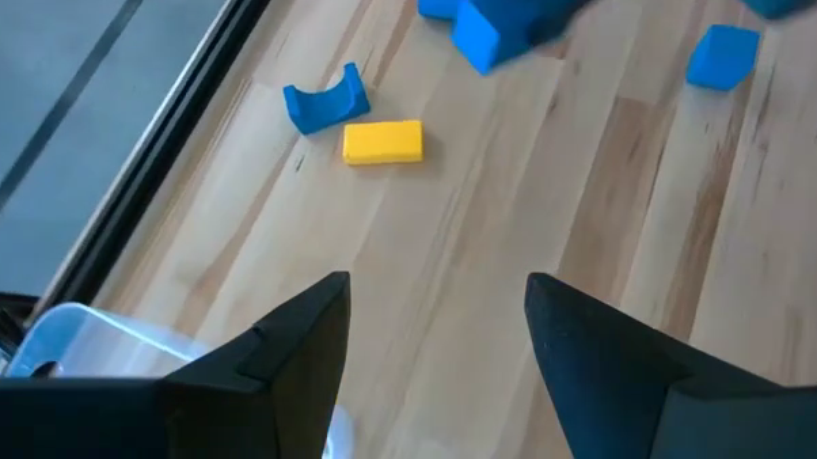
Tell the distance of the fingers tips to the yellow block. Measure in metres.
0.239
